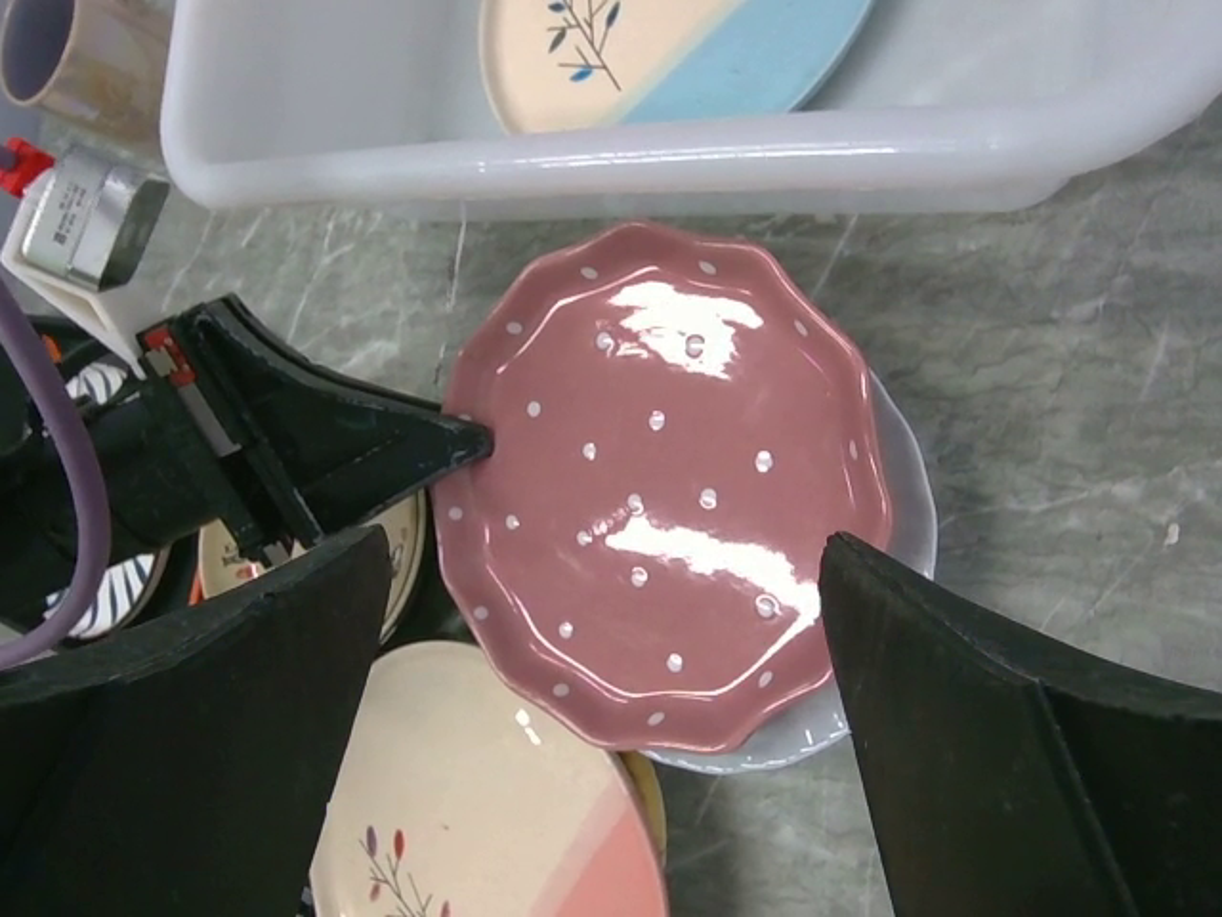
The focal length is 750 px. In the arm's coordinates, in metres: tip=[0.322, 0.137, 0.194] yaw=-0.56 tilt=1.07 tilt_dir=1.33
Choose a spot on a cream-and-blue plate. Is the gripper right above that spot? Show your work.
Cream-and-blue plate: at (569, 65)
Spot straight below the gripper: (795, 543)
Gap right in the picture ≈ -0.117 m
Gap up in the picture ≈ 0.232 m
Picture right, in the arm's axes = (cos(yaw), sin(yaw)) = (cos(-0.56), sin(-0.56)) = (0.847, -0.531)
Picture up, in the arm's axes = (-sin(yaw), cos(yaw)) = (0.531, 0.847)
Move = gap right × picture right + gap up × picture up = -0.117 × (0.847, -0.531) + 0.232 × (0.531, 0.847) = (0.024, 0.259) m
Goal = tip + move = (0.322, 0.137) + (0.024, 0.259) = (0.346, 0.396) m
Distance to move = √(0.024² + 0.259²) = 0.260 m
Lined up (within 0.02 m)? 0.260 ≥ 0.02, so no
